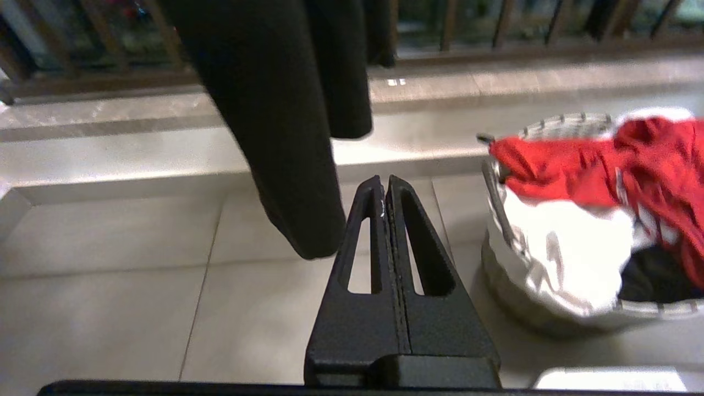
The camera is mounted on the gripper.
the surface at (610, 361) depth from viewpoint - 68.4 centimetres
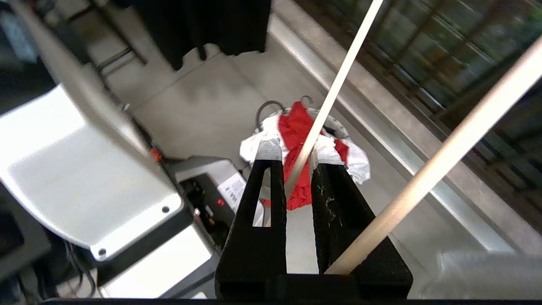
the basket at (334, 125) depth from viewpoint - 102.9 centimetres
